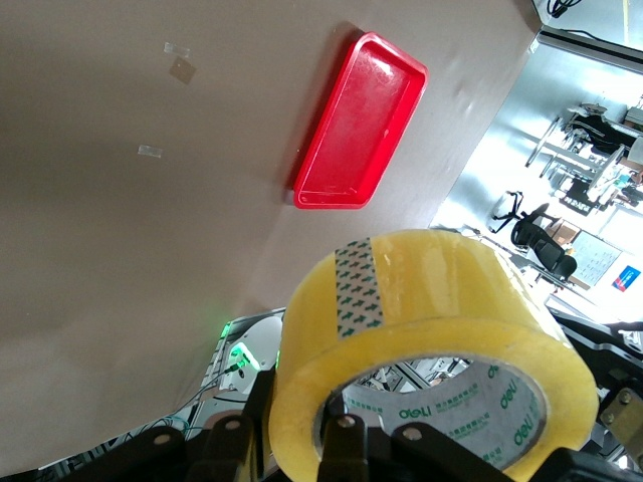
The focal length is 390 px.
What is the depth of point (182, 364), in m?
0.852
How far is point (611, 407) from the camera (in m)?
0.267
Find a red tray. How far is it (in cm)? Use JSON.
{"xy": [380, 84], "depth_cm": 79.1}
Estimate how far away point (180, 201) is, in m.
0.605
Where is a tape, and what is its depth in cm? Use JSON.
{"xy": [434, 295], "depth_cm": 11.6}
